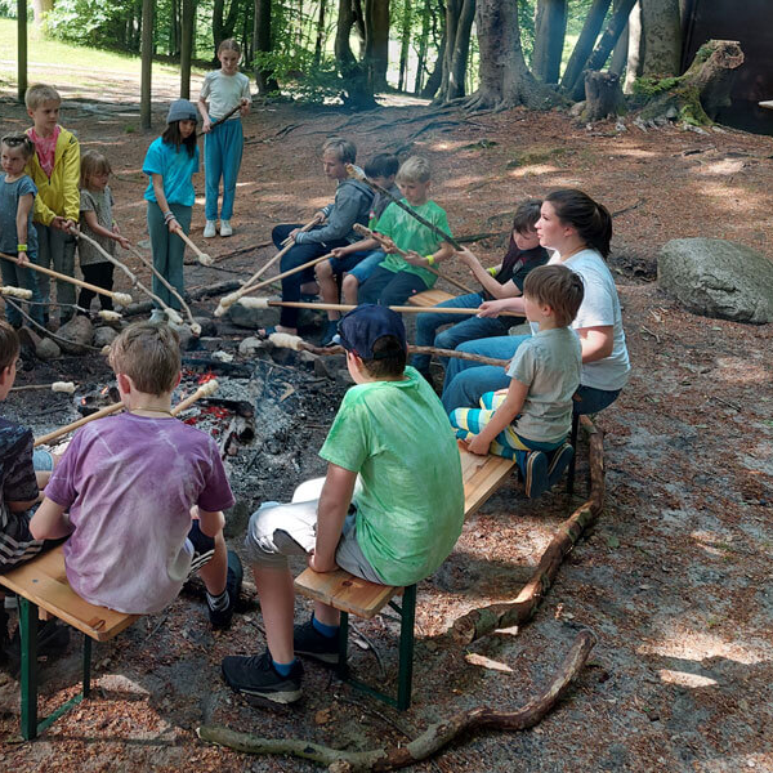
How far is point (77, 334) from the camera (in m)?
6.543
